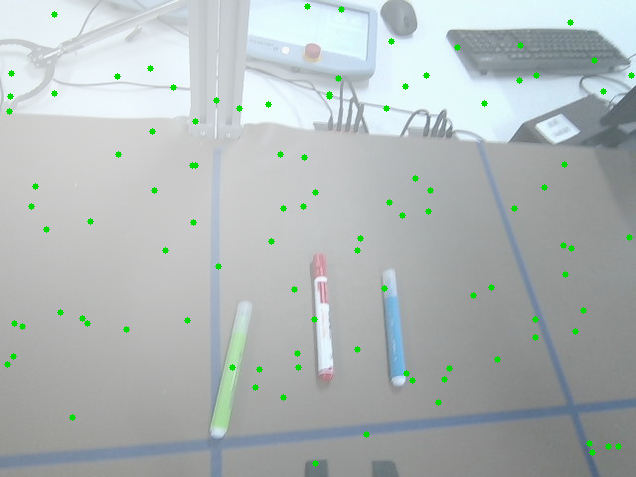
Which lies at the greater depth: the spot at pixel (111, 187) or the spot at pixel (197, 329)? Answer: the spot at pixel (111, 187)
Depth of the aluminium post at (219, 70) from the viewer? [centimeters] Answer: 51.2 cm
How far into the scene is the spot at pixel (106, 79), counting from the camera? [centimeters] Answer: 80.4 cm
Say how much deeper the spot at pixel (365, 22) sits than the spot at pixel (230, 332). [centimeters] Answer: 48.0 cm
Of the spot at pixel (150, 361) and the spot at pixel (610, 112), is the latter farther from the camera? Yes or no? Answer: yes
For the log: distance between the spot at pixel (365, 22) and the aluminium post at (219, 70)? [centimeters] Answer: 58.3 cm
